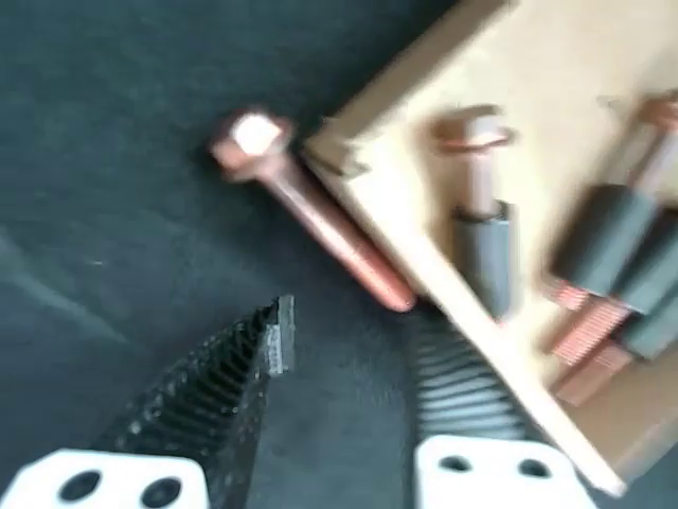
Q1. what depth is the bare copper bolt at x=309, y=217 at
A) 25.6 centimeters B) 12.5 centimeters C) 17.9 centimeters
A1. B

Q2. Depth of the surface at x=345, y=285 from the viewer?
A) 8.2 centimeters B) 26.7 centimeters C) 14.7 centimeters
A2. C

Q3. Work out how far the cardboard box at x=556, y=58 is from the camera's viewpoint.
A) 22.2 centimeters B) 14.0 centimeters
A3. B

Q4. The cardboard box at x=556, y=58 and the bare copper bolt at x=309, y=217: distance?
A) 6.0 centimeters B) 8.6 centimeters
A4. B

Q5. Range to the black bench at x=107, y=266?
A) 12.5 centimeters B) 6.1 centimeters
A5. A

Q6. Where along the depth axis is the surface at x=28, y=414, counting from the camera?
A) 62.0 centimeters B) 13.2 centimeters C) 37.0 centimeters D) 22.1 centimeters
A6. B

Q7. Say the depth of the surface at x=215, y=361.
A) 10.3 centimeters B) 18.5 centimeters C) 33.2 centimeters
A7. A

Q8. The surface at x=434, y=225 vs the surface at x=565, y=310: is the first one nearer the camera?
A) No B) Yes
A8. B

